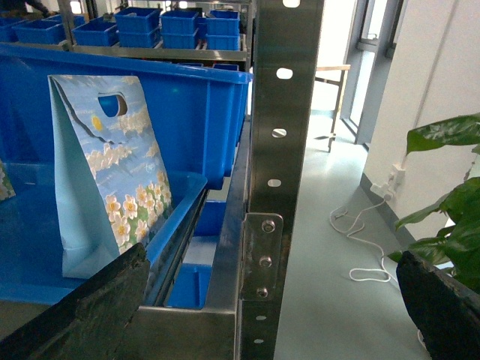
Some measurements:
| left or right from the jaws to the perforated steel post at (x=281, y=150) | Right |
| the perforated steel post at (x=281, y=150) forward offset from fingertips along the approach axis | 0.164 m |
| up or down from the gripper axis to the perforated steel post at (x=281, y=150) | Down |
